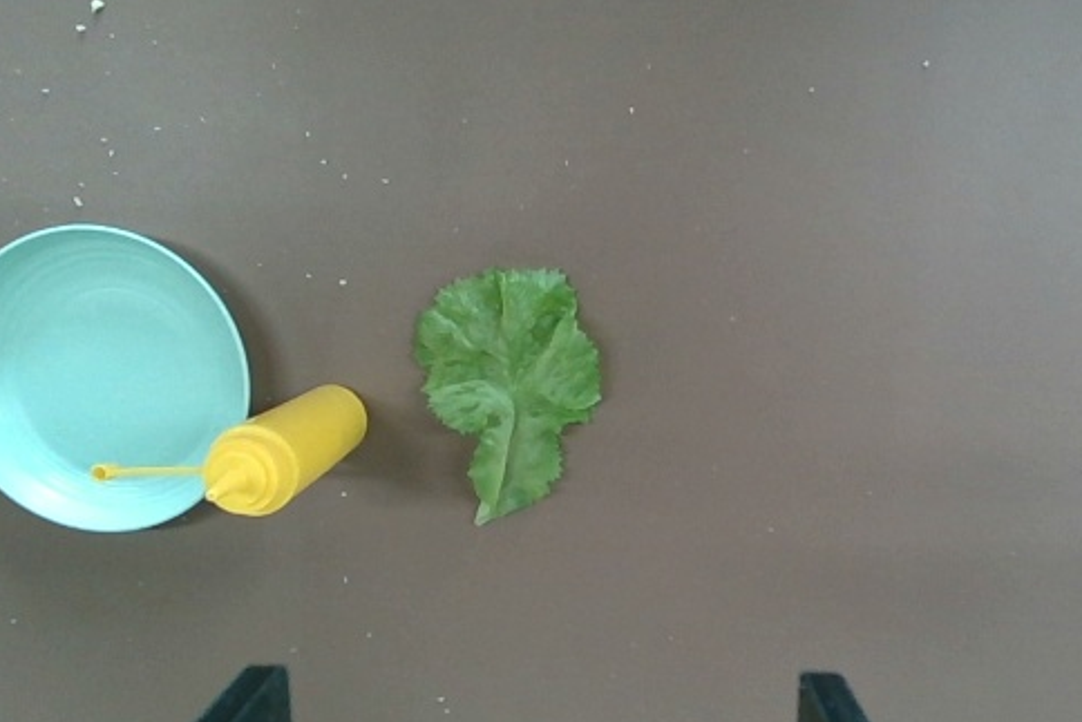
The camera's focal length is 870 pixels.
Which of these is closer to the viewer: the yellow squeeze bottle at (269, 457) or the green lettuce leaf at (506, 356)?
The yellow squeeze bottle
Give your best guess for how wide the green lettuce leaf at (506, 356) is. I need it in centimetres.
About 10.9 cm
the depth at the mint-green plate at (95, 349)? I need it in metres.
About 0.567 m
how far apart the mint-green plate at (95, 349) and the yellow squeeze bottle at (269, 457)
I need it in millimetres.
About 228 mm
